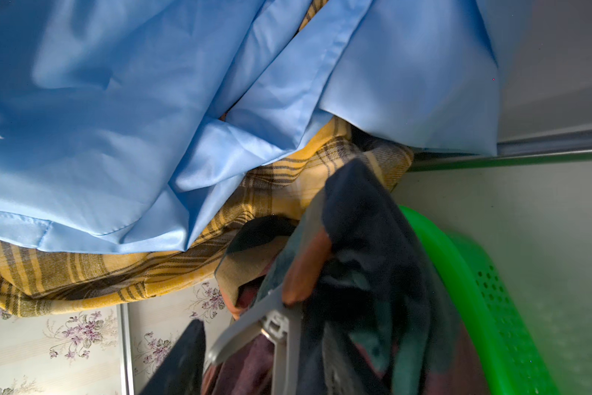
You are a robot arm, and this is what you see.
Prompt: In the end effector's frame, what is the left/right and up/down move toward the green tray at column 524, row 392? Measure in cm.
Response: You'd move 13.1 centimetres to the right and 5.2 centimetres down.

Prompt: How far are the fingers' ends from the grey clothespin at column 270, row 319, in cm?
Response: Looks like 0.6 centimetres.

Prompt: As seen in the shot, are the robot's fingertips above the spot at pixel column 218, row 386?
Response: Yes.

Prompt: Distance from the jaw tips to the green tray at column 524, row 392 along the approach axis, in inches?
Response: Looks like 0.3 inches.

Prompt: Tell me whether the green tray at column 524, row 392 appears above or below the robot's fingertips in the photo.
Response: In the photo, the green tray at column 524, row 392 is below the robot's fingertips.

